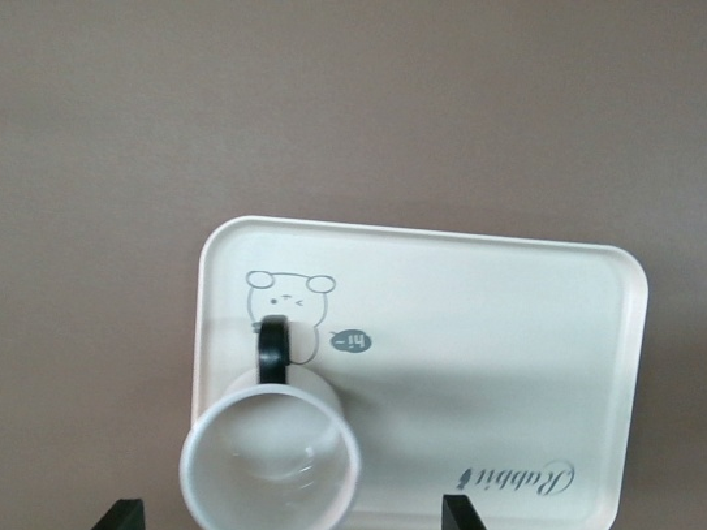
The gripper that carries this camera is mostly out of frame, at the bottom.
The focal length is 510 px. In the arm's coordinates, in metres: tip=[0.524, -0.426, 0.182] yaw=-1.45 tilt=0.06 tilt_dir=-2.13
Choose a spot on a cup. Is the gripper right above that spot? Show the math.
Cup: at (271, 472)
Where the gripper would land: (300, 373)
Offset right in the picture: about -0.022 m
Offset up in the picture: about -0.069 m
Picture right, in the arm's axes = (cos(yaw), sin(yaw)) = (cos(-1.45), sin(-1.45)) = (0.121, -0.993)
Picture up, in the arm's axes = (-sin(yaw), cos(yaw)) = (0.993, 0.121)
Move = offset right * picture right + offset up * picture up = -0.022 * (0.121, -0.993) + (-0.069) * (0.993, 0.121) = (-0.071, 0.013) m
Target = tip + move = (0.524, -0.426) + (-0.071, 0.013) = (0.453, -0.413) m
Length of the move = sqrt((-0.071)^2 + 0.013^2) = 0.072 m
Lined up (within 0.02 m)? 0.072 >= 0.02, so no
